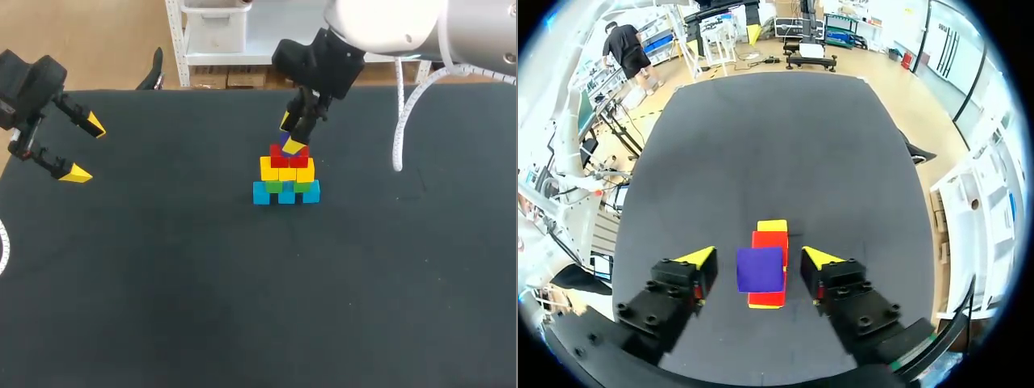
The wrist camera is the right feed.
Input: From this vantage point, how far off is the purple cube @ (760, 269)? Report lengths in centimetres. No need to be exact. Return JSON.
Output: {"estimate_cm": 10}
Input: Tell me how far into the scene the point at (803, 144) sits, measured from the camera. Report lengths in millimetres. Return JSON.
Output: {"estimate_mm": 315}
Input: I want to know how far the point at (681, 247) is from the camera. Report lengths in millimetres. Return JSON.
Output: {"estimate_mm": 254}
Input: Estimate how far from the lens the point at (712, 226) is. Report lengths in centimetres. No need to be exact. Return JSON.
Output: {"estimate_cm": 27}
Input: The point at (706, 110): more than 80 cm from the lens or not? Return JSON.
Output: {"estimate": false}
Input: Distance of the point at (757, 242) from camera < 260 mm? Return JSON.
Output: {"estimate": true}
